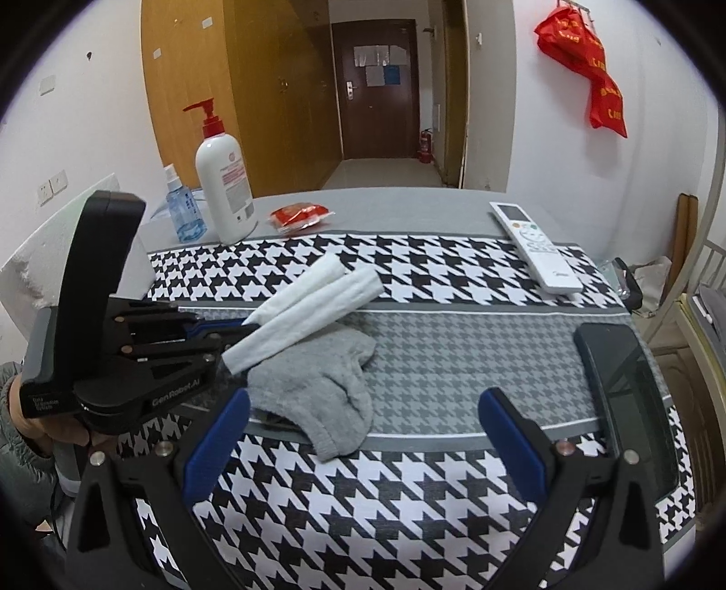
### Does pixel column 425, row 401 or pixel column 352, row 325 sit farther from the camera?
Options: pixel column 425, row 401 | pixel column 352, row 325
pixel column 352, row 325

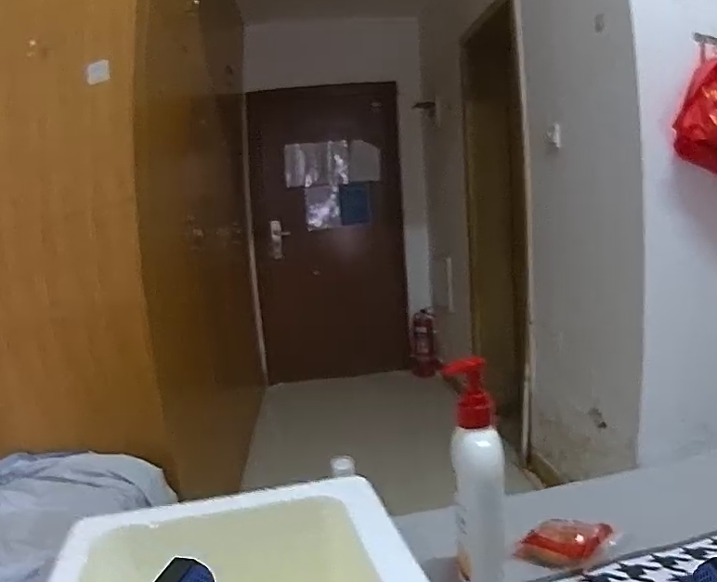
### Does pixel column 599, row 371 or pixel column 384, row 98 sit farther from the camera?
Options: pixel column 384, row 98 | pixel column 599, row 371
pixel column 384, row 98

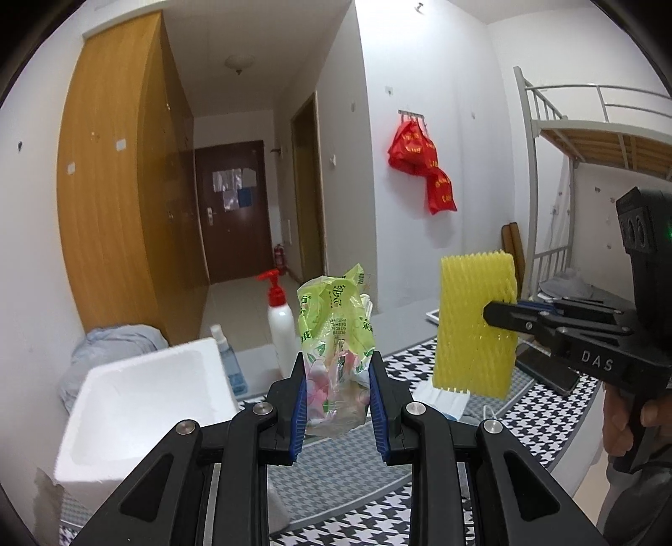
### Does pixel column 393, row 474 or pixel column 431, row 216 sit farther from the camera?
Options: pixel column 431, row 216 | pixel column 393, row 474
pixel column 431, row 216

